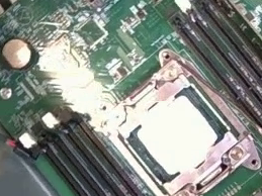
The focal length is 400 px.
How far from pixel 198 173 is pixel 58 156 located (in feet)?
0.32

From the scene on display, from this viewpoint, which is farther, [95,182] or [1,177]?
[95,182]

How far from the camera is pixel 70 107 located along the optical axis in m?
0.29

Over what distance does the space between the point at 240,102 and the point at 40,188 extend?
0.477ft

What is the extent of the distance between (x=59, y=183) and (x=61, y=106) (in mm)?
53

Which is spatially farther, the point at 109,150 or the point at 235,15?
the point at 109,150

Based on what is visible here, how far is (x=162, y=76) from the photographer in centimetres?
27.1

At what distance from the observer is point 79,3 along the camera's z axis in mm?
295

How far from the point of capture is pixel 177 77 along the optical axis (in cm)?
26.8

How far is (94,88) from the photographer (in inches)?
11.31

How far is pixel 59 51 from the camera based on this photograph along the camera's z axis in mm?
295

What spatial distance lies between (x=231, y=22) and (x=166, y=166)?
0.10 m

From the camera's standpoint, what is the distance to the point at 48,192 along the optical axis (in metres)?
0.28

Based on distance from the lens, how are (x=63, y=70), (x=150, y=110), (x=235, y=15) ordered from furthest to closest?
(x=63, y=70), (x=150, y=110), (x=235, y=15)

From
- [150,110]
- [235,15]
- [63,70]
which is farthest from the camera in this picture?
[63,70]

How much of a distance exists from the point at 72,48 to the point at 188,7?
0.282ft

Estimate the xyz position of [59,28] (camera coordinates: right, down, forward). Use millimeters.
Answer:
(-48, -47, 297)

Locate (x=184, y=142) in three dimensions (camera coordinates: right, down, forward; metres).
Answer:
(0.035, 0.029, 0.261)

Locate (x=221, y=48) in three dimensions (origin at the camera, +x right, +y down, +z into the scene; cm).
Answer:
(6.0, -3.3, 26.6)

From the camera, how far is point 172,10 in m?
0.28

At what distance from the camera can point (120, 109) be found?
0.909 feet

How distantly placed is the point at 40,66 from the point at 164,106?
0.305 ft
